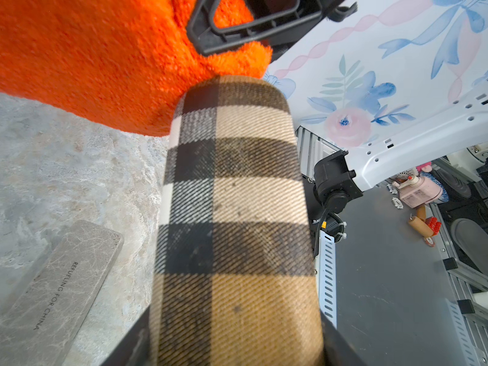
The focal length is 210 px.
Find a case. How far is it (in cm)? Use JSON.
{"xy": [236, 206], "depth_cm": 7.3}
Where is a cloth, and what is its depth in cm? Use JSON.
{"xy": [87, 63], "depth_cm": 9.7}
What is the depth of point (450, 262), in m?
0.57
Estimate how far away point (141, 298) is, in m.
0.28
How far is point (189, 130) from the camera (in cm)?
9.0
